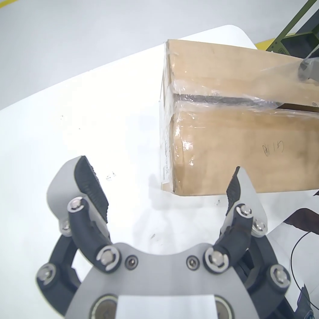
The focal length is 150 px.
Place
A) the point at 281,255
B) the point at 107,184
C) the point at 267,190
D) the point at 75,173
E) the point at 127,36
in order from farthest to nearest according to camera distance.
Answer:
the point at 127,36, the point at 281,255, the point at 107,184, the point at 267,190, the point at 75,173

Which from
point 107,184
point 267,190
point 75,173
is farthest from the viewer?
point 107,184

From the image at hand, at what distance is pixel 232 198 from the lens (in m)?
0.101

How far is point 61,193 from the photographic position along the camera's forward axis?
0.076 m

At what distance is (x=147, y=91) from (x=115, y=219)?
0.324 metres

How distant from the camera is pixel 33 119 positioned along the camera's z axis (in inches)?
13.45

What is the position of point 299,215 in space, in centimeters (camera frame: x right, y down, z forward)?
(90.6, 36.1, 84.6)

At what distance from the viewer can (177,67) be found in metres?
0.210

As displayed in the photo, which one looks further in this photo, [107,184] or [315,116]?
[107,184]

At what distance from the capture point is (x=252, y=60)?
22.7cm

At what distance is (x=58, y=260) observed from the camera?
68 millimetres

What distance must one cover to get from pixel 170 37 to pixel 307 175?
4.664ft

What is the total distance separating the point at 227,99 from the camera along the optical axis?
0.207 meters

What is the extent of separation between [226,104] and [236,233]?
190mm

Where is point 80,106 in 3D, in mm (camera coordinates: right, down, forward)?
(-196, -131, 357)

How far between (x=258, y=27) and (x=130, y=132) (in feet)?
6.286

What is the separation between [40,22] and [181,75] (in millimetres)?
1655

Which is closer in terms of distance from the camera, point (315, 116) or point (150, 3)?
point (315, 116)

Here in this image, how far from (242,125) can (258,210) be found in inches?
5.99

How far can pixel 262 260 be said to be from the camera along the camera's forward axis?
0.214ft

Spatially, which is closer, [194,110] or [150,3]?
[194,110]

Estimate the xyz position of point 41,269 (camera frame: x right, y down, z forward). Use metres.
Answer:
(-0.054, 0.051, 0.062)

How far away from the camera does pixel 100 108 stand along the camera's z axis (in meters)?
0.361
